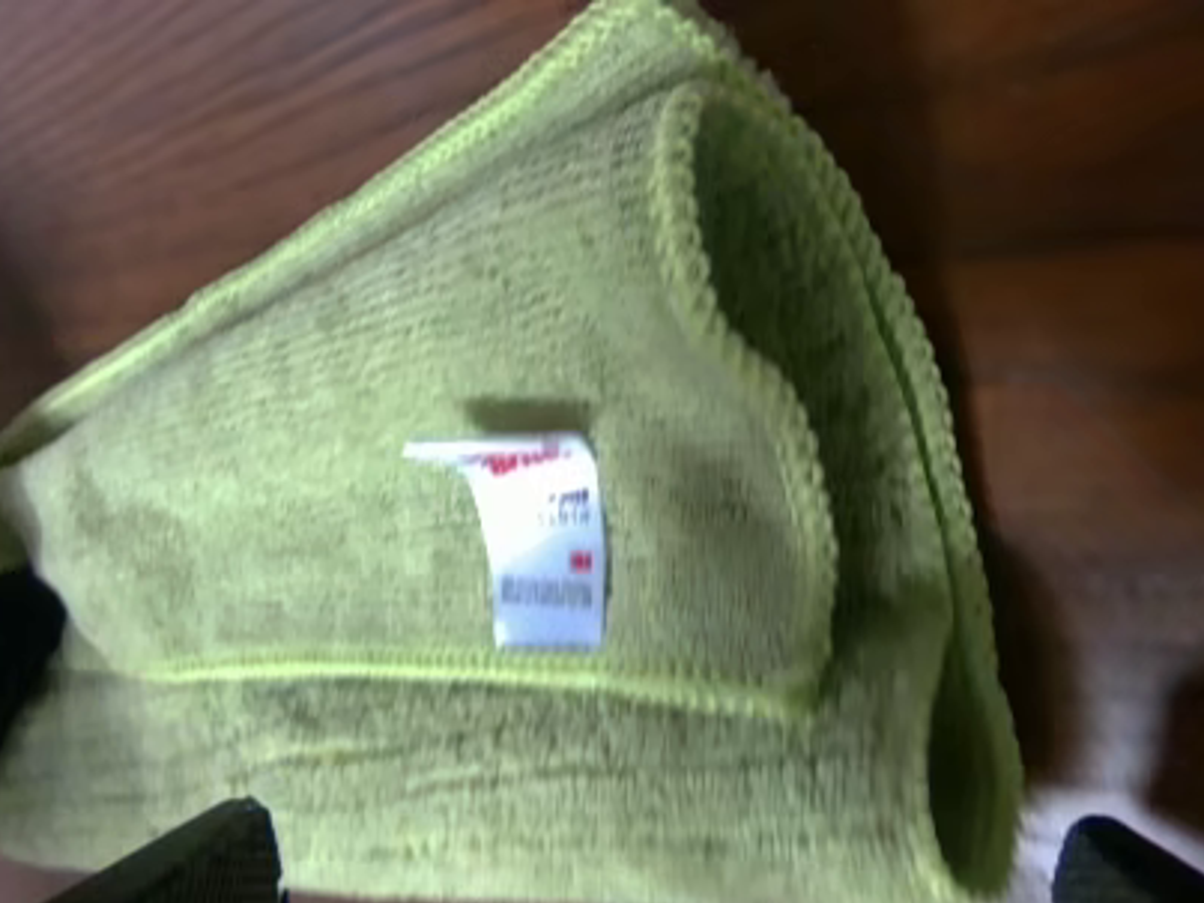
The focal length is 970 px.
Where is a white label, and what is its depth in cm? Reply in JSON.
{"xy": [536, 539], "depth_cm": 13.2}
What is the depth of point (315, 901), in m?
0.217
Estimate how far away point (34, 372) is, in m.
0.272
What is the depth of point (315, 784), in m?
0.170
